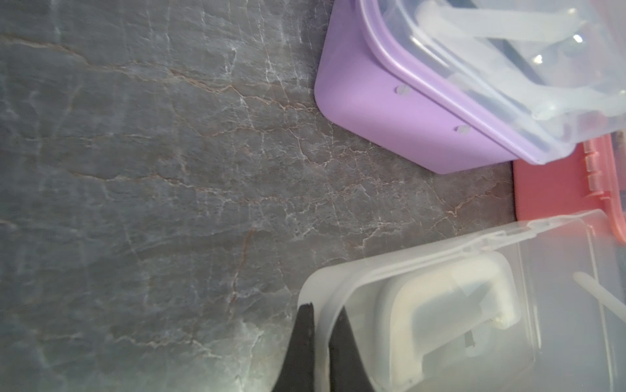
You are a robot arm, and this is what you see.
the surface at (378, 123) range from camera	0.141 metres
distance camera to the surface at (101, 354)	0.094 metres
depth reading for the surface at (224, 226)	0.120 metres
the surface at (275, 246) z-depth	0.130 metres
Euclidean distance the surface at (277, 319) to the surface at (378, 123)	0.126 metres
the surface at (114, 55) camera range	0.110 metres
